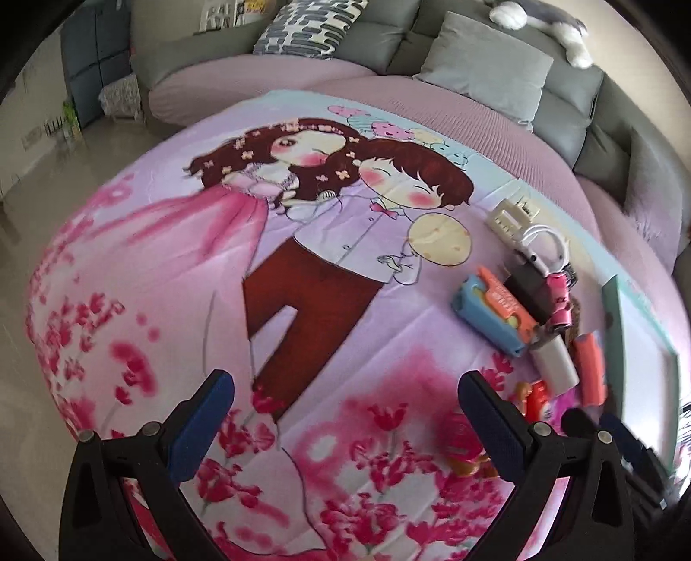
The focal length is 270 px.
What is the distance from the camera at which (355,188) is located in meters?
0.240

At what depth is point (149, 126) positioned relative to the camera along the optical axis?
0.851 metres

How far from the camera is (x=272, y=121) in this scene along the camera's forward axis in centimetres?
29.3

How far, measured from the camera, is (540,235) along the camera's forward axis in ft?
0.832

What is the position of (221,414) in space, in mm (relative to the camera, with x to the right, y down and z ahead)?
(-50, 47, 92)

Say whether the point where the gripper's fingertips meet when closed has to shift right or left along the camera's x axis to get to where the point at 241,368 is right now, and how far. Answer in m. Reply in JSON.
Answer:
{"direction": "left", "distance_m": 0.061}

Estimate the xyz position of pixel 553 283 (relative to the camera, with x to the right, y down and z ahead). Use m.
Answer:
(0.165, -0.011, 0.163)

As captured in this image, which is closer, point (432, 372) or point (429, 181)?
point (432, 372)

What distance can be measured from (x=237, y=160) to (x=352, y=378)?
0.247m

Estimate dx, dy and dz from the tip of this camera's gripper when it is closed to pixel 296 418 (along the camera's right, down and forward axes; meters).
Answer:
(-0.026, 0.033, 0.005)

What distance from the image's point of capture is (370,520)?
10.7 centimetres

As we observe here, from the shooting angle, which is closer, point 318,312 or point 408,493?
point 408,493

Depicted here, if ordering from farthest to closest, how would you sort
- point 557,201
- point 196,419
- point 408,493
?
point 557,201, point 408,493, point 196,419

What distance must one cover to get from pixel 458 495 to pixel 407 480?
0.125ft

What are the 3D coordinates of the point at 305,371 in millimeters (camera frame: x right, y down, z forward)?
(-23, 43, 151)

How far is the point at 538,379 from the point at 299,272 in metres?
0.207

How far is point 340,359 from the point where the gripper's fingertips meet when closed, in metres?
0.027

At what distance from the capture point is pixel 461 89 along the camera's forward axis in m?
0.549

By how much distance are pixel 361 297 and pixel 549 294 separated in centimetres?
16.5

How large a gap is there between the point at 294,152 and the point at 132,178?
0.661 ft

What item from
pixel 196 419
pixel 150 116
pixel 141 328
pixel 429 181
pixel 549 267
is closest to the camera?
pixel 196 419

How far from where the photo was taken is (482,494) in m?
0.117

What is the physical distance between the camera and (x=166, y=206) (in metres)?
0.199

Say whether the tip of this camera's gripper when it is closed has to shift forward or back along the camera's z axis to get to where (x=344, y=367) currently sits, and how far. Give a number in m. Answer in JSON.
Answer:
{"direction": "forward", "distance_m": 0.025}

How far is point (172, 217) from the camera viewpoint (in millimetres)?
193

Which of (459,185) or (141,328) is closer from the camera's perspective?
(141,328)

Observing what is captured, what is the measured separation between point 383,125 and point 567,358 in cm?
36.3
